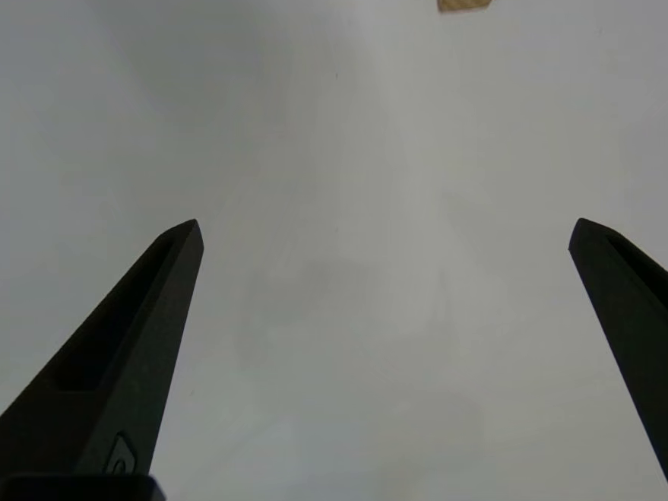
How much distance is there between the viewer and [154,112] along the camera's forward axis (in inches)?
9.05

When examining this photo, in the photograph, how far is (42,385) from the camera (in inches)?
3.02

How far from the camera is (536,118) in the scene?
0.263 meters

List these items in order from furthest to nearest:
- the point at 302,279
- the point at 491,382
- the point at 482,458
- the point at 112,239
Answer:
the point at 482,458
the point at 491,382
the point at 302,279
the point at 112,239

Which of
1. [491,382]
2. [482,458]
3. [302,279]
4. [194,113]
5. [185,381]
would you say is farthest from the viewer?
[482,458]

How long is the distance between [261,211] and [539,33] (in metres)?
0.169

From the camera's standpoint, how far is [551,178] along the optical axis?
0.927 ft

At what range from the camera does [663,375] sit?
0.279 ft

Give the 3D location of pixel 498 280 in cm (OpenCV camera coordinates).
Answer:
(10.6, 1.9, 31.2)

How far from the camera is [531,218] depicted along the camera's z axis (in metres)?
0.293

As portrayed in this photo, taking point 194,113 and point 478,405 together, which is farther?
point 478,405

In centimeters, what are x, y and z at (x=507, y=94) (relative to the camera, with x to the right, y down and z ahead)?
(9.1, -8.2, 25.4)

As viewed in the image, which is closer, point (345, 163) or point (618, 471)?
point (345, 163)

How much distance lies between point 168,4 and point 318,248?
137 millimetres

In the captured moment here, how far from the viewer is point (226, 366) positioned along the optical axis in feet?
1.005

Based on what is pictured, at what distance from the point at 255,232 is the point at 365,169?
0.222 ft

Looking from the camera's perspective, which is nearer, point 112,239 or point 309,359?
point 112,239

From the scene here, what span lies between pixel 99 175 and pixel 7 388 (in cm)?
14.4

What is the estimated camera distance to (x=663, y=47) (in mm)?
256

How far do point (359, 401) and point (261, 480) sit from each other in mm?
98

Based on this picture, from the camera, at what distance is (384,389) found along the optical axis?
339 millimetres

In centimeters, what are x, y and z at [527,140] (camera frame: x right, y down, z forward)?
(10.8, -6.1, 26.8)

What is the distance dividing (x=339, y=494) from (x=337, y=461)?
40 millimetres
